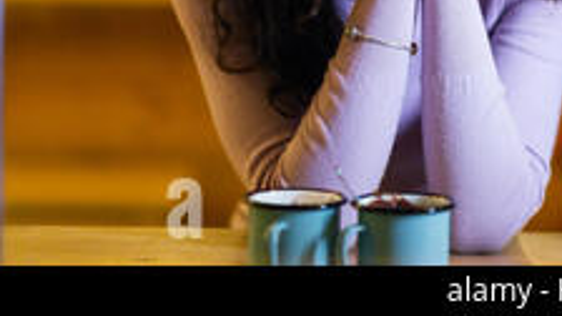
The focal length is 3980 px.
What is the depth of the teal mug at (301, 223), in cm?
344.1
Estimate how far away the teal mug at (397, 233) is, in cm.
345.1
